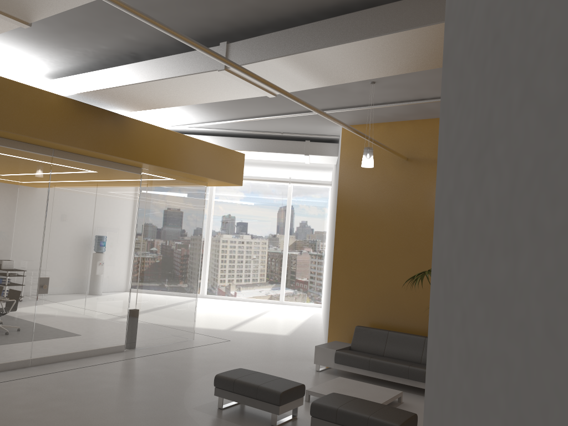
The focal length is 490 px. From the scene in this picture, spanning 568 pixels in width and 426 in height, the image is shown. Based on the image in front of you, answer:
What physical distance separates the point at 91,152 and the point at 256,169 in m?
8.72

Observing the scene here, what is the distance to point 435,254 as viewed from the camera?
4.68 ft

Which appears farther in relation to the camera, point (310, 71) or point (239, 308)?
point (239, 308)

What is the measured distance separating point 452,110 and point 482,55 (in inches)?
9.7

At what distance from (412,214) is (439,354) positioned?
300 inches

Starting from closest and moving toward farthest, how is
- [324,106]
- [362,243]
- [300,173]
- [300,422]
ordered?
[300,422], [324,106], [362,243], [300,173]

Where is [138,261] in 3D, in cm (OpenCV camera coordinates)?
(-263, 88, 893)

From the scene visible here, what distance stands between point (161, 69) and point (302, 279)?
12.3 metres

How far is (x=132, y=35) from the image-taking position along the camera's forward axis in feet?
19.9

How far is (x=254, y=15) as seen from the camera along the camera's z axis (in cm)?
527

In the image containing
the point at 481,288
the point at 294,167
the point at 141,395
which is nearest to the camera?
the point at 481,288

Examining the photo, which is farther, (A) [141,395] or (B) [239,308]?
(B) [239,308]

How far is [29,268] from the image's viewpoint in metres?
7.27

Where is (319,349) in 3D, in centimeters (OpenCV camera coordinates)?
(60, 231, 830)

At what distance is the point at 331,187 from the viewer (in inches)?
567

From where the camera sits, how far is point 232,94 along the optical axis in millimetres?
6508

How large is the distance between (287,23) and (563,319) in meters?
5.23

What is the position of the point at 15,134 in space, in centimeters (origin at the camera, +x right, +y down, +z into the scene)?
(-360, -105, 659)

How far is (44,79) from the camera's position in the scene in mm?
8098

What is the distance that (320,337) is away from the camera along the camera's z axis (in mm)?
11535

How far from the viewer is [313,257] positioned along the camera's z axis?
1754 cm

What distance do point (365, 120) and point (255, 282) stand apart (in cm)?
981

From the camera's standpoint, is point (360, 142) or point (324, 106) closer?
point (324, 106)
